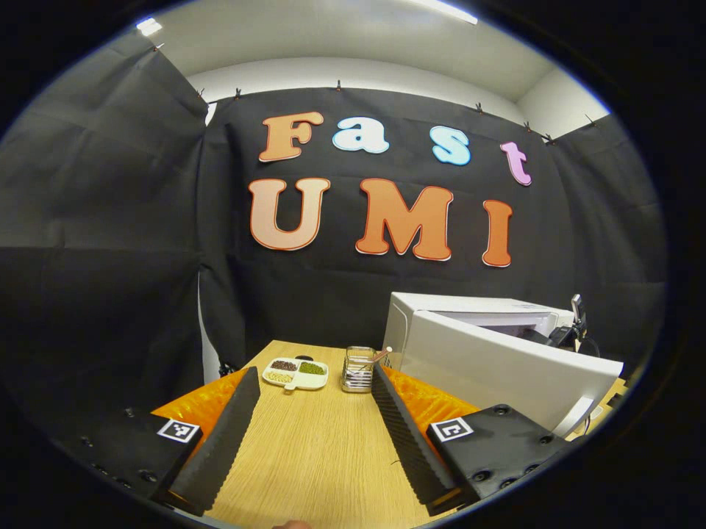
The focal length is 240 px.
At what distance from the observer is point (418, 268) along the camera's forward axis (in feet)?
2.750

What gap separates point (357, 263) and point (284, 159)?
0.541 m

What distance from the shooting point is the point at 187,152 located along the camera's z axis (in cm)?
65.3

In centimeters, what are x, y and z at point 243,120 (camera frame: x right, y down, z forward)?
(-46.7, -77.0, 81.0)

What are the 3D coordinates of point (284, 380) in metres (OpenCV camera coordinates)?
(-0.144, 0.303, 0.459)

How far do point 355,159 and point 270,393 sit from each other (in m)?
0.908

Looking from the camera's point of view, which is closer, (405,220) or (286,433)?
(286,433)

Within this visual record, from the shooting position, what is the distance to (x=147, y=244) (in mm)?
501

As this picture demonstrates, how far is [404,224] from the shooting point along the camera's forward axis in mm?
832

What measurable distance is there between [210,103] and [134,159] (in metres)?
0.715

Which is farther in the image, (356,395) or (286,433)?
(356,395)

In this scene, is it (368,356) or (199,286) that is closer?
(368,356)

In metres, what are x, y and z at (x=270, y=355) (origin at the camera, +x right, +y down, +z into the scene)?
(-0.236, 0.311, 0.617)

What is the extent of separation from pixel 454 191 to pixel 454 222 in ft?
0.487

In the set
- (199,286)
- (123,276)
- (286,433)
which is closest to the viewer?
(286,433)

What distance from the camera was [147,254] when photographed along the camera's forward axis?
498 millimetres

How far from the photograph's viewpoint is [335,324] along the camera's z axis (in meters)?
0.833

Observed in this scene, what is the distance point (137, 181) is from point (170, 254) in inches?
11.92

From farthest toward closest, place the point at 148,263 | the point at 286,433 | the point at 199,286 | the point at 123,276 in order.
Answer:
the point at 199,286 → the point at 148,263 → the point at 123,276 → the point at 286,433

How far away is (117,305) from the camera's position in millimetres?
378

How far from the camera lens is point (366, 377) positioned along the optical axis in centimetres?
49.6

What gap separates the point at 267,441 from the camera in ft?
0.819

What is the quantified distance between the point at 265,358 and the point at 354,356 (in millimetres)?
265
